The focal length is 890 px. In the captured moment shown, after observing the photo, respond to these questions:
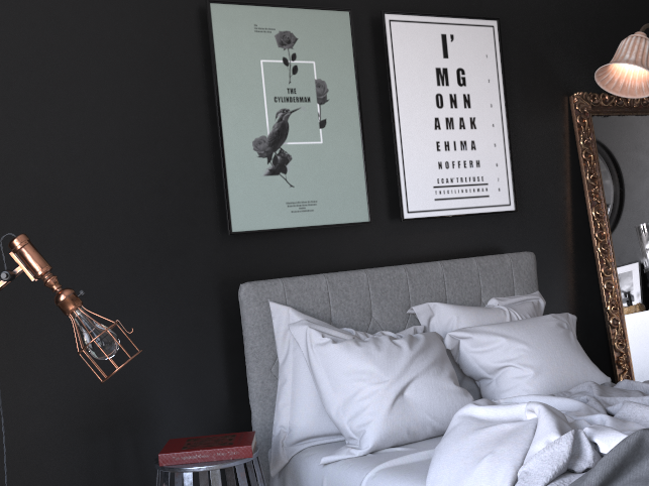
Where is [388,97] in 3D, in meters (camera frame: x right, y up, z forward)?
(0.33, 0.75, 4.64)

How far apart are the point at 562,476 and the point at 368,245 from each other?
2014 mm

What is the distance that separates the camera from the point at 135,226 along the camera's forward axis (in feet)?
12.8

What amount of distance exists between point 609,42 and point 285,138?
2.40m

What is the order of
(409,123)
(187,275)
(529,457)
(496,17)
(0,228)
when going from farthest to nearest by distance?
(496,17)
(409,123)
(187,275)
(0,228)
(529,457)

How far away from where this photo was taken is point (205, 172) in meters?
4.08

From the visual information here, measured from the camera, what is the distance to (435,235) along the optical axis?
15.6 ft

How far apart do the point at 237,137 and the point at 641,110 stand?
2.75 metres

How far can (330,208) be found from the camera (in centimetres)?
436

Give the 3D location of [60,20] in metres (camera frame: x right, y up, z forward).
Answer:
(-1.12, 0.94, 3.78)

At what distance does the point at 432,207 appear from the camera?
4.68 m

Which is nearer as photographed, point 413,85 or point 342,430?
point 342,430

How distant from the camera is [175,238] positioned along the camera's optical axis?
3987 millimetres

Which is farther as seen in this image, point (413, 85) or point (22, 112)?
point (413, 85)

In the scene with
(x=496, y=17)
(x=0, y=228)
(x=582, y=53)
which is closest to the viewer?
(x=0, y=228)

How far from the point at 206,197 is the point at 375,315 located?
99cm

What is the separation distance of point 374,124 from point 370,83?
0.69 feet

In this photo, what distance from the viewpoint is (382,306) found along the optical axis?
433 centimetres

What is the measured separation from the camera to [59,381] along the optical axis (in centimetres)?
368

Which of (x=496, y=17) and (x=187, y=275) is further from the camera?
(x=496, y=17)

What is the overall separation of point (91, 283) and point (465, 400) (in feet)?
5.44

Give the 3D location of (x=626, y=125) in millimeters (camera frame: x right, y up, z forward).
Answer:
(1827, 711, 5488)

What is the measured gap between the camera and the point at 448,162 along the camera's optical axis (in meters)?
4.75
